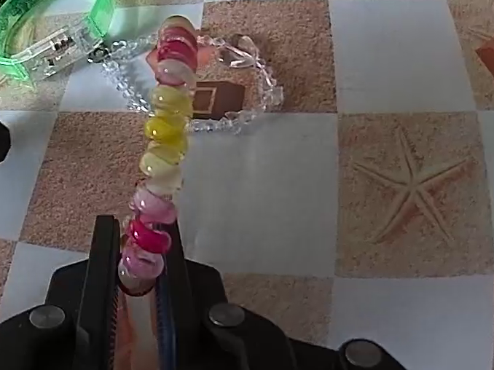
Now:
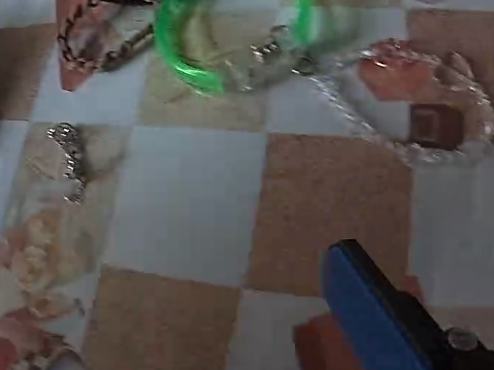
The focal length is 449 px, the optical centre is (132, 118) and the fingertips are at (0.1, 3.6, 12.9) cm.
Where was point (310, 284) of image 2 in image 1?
[72, 239]
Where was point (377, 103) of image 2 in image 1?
[158, 82]
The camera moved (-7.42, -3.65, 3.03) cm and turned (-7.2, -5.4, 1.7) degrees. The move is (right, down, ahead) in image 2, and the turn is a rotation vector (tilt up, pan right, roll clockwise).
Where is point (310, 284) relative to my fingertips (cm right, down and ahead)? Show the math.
Same point in image 1: (72, 239)
Lens distortion: too large to triangulate
Depth ≈ 15.4 cm
Right of the camera ≈ 6.8 cm
Down from the camera ≈ 6.3 cm
From the fingertips = (right, down, depth) − fingertips = (6.8, 6.3, 15.4) − (0.1, 3.6, 12.9) = (6.7, 2.7, 2.5) cm
Between the fingers? no
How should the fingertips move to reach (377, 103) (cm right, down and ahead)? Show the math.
Same point in image 1: (158, 82)
Lens distortion: too large to triangulate
Depth ≈ 17.1 cm
Right of the camera ≈ 10.5 cm
Down from the camera ≈ -0.6 cm
From the fingertips = (right, down, depth) − fingertips = (10.5, -0.6, 17.1) − (0.1, 3.6, 12.9) = (10.4, -4.2, 4.2) cm
Between the fingers? no
